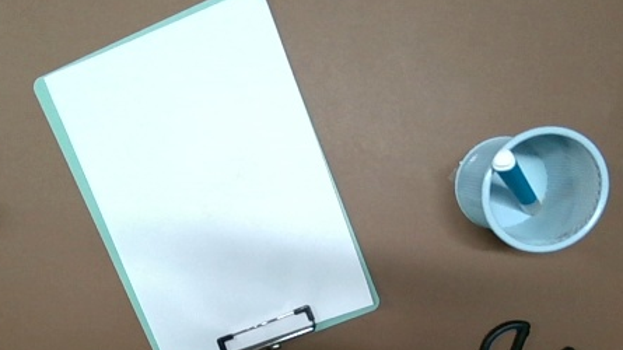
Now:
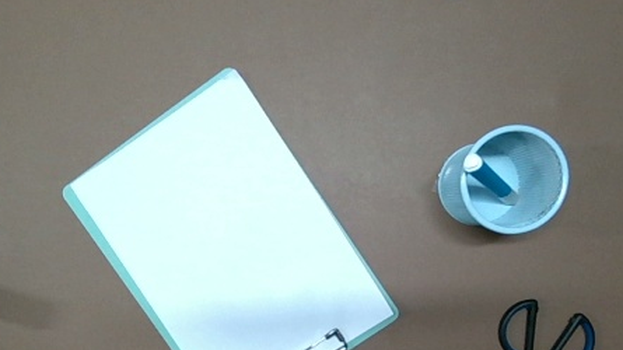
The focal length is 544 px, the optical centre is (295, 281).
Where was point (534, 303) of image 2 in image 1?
[526, 325]
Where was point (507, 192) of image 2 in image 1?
[531, 200]
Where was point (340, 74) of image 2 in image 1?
[378, 20]
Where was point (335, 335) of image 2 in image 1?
[305, 312]
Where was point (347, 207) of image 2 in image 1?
[351, 175]
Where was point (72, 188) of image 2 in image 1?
[45, 81]
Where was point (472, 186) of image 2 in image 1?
[495, 186]
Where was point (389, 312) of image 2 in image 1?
[369, 301]
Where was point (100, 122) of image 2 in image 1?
[91, 11]
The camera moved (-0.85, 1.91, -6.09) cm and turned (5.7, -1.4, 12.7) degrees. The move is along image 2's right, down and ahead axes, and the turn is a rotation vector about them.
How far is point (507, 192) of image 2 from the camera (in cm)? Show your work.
Match in image 1: (531, 200)
Lens distortion: small
Corrected for the turn = (531, 200) rotated by (-5.7, 1.4, -12.7) degrees = (526, 203)
Shift in x = 526 - 507 = 19 px
Pixels from centre = 526 - 295 = 231 px
Depth = (focal length * move right - pixels from centre * move ahead) / shift = (544 * (-0.85) - 231 * (-6.09)) / 19 = (-462.4 - (-1406.79)) / 19 = 944.39 / 19 = 49.7 cm
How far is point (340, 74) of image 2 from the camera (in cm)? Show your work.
Match in image 1: (378, 20)
Lens distortion: small
Corrected for the turn = (378, 20) rotated by (-5.7, 1.4, -12.7) degrees = (336, 70)
Shift in x = 336 - 340 = -4 px, too small to triangulate
Depth ~ 54.1 cm
